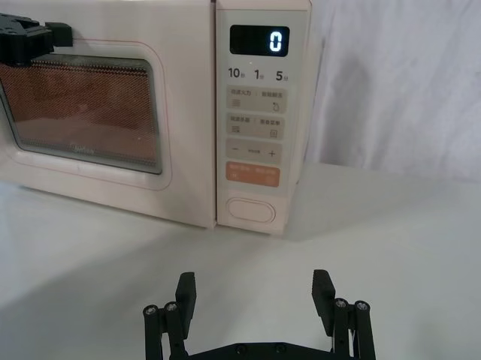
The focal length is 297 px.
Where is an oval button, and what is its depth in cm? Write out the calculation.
Location: (250, 211)
Edges: (227, 206), (275, 214)
Size in the image = sqrt((275 - 227)^2 + (214 - 206)^2) = 49 px
Physical size: about 5.6 cm
Depth = focal length * physical size / size in the image = 297 * 5.6 / 49 = 33.9 cm
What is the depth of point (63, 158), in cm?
39.1
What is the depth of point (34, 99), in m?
0.36
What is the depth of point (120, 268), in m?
0.31
